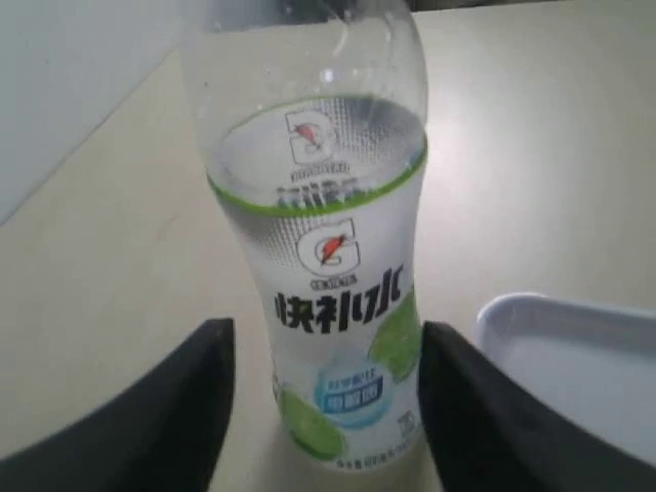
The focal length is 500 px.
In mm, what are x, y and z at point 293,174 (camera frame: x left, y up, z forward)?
(8, 13, 131)

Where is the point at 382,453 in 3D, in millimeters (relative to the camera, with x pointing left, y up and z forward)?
(-23, -95, 209)

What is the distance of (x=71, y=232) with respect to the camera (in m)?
0.371

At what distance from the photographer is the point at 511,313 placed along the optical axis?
0.263 meters

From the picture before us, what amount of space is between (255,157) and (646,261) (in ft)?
0.841

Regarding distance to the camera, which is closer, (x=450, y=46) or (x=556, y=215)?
(x=556, y=215)

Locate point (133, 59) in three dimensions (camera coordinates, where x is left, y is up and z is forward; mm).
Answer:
(219, 186, 580)

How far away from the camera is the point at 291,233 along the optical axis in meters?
0.136

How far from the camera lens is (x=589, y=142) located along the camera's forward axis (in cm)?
38.9

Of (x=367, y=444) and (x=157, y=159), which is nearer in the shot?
(x=367, y=444)

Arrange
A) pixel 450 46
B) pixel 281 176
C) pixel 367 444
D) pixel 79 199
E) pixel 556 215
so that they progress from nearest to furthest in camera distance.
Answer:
1. pixel 281 176
2. pixel 367 444
3. pixel 556 215
4. pixel 79 199
5. pixel 450 46

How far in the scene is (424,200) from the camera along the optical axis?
1.159 feet

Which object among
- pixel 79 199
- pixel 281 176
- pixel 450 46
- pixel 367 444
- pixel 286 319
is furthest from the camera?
pixel 450 46

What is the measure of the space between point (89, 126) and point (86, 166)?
2.80 inches

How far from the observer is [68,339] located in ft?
0.949

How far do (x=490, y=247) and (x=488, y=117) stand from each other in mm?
169

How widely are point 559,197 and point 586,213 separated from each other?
2.2 cm

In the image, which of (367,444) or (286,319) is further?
(367,444)

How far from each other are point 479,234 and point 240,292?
15.3 centimetres

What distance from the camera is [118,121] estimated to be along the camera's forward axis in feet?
1.684

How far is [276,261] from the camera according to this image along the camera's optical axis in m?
0.147

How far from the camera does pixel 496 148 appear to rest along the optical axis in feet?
1.302

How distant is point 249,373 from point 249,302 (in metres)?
0.049
